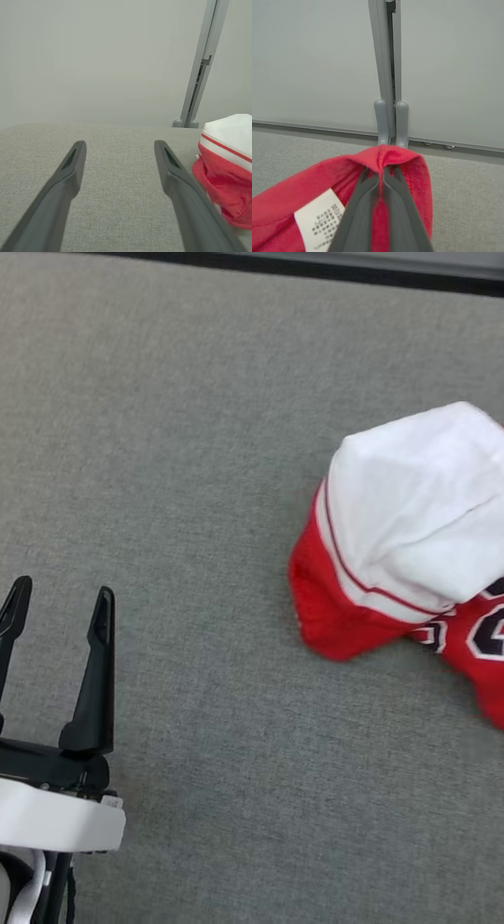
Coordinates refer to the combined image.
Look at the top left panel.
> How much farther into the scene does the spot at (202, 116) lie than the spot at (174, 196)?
25.5 inches
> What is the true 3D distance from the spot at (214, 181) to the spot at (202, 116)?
22.8 inches
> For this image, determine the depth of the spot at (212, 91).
26.2 inches
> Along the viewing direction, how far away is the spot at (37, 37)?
22.1 inches
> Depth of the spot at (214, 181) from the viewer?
7.8 inches
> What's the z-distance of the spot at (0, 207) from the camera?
7.9 inches
